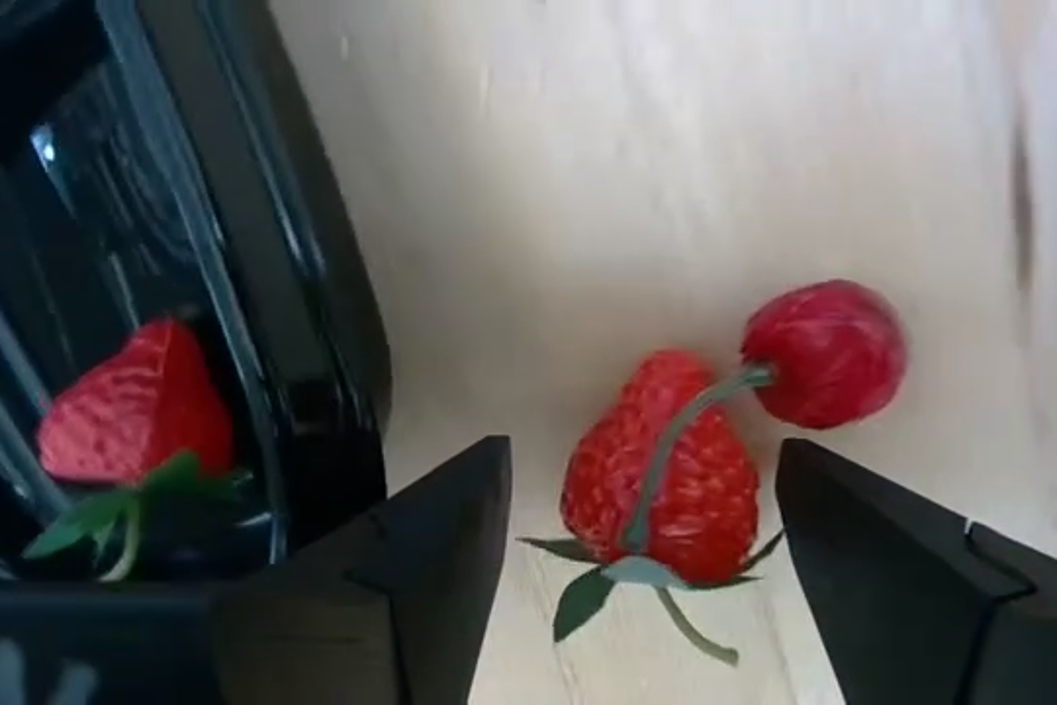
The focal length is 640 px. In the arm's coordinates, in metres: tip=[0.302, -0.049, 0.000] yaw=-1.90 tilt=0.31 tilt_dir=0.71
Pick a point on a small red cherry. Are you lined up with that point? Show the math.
Small red cherry: at (827, 353)
Going straight down, the gripper lands at: (641, 470)
Offset right in the image ≈ 0.028 m
Offset up in the image ≈ 0.023 m
Image right, in the arm's axes = (cos(yaw), sin(yaw)) = (cos(-1.90), sin(-1.90)) = (-0.323, -0.946)
Image up, in the arm's axes = (-sin(yaw), cos(yaw)) = (0.946, -0.323)
Move = offset right × image right + offset up × image up = 0.028 × (-0.323, -0.946) + 0.023 × (0.946, -0.323) = (0.013, -0.034) m
Target = tip + move = (0.302, -0.049) + (0.013, -0.034) = (0.315, -0.083) m
Distance to move = √(0.013² + (-0.034)²) = 0.036 m
Lined up (within 0.02 m)? 0.036 ≥ 0.02, so no
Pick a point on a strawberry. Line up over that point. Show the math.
Strawberry: at (662, 470)
Going straight down, the gripper lands at: (641, 470)
Offset right in the image ≈ 0.005 m
Offset up in the image ≈ 0.006 m
Image right, in the arm's axes = (cos(yaw), sin(yaw)) = (cos(-1.90), sin(-1.90)) = (-0.323, -0.946)
Image up, in the arm's axes = (-sin(yaw), cos(yaw)) = (0.946, -0.323)
Move = offset right × image right + offset up × image up = 0.005 × (-0.323, -0.946) + 0.006 × (0.946, -0.323) = (0.004, -0.007) m
Target = tip + move = (0.302, -0.049) + (0.004, -0.007) = (0.306, -0.056) m
Distance to move = √(0.004² + (-0.007)²) = 0.008 m
Lined up already (within 0.02 m)? 0.008 < 0.02, so yes
